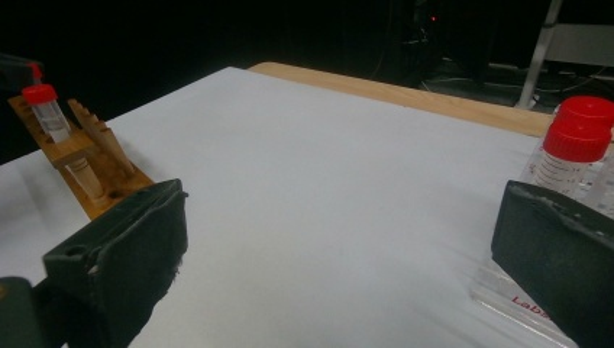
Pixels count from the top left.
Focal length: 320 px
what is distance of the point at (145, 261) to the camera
6.7 cm

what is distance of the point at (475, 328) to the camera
19.5 cm

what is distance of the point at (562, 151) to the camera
13.2 cm

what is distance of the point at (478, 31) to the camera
148.6 cm

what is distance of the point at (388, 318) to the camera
20.7 cm

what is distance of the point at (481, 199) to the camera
27.8 cm

